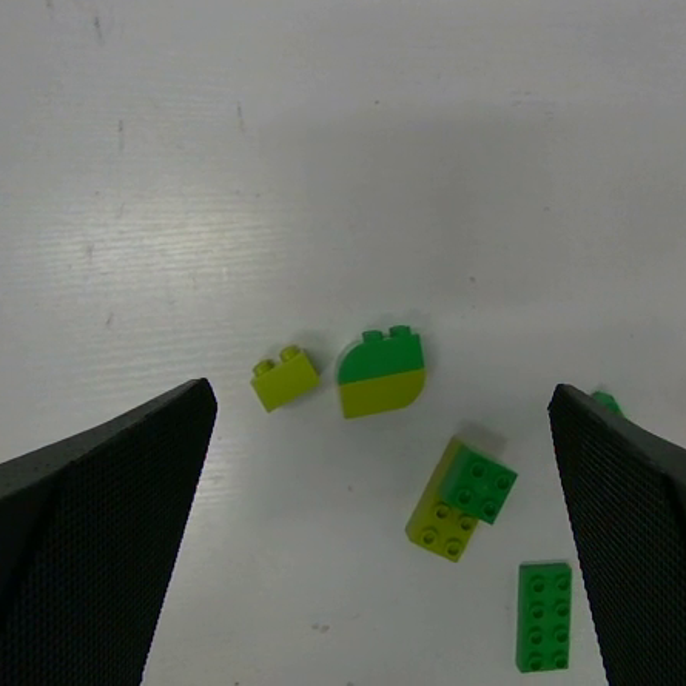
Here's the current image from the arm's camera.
Would moving the dark green lego at [544, 581] a bit to the right, as the camera sees it, bring it sideways closer to the yellow-green lego at [279, 384]?
Answer: no
Taking x as the pixel column, increasing rightward, which object would argmin over x return: the yellow-green lego at [279, 384] or the dark green lego at [544, 581]?
Answer: the yellow-green lego
Zoomed in at the top of this image and scrolling down, which of the yellow-green lego at [279, 384] or the dark green lego at [544, 581] comes into view first?
Answer: the yellow-green lego
